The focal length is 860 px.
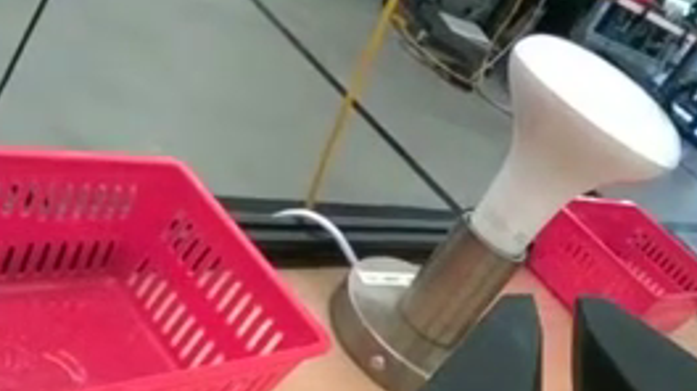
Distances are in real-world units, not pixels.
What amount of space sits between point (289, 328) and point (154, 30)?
281.6 cm

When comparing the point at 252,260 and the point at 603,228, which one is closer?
the point at 252,260

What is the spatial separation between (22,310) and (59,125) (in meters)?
1.98

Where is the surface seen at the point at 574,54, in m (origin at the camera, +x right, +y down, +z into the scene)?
(0.104, -0.065, 0.382)

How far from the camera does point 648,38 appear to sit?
190.25 inches

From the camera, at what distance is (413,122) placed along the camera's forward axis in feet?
11.97

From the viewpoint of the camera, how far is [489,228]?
1.337ft

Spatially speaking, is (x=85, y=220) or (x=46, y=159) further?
(x=85, y=220)

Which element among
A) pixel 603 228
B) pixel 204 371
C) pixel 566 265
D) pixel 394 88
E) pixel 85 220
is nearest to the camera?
pixel 204 371

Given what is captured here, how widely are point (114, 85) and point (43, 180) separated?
7.504ft

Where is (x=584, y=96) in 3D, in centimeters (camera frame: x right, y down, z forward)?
(10.1, -4.2, 35.5)

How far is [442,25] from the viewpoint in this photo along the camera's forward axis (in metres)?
4.69

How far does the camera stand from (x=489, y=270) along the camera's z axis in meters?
0.41

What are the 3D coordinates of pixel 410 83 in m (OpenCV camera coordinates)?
(0.309, -0.540, 4.105)

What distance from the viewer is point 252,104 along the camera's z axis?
2911 millimetres

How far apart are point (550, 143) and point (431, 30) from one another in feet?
14.65

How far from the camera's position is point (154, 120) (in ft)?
8.14

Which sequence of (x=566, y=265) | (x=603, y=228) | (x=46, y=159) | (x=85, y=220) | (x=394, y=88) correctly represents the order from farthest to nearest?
(x=394, y=88), (x=603, y=228), (x=566, y=265), (x=85, y=220), (x=46, y=159)

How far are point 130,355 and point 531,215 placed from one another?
0.19m

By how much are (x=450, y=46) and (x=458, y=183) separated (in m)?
1.55

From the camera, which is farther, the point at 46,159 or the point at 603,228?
the point at 603,228

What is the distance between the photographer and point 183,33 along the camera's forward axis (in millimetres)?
3118

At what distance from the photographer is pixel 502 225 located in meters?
0.41
